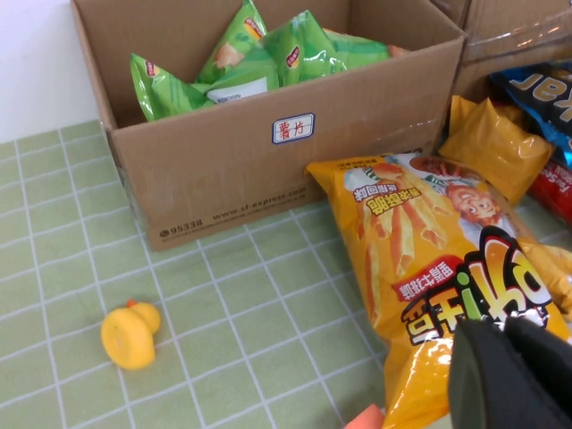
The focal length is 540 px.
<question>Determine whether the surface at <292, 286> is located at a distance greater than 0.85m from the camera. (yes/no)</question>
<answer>no</answer>
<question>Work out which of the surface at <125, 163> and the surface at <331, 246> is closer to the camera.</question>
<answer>the surface at <125, 163></answer>
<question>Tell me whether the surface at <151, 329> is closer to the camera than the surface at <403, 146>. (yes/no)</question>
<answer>yes</answer>
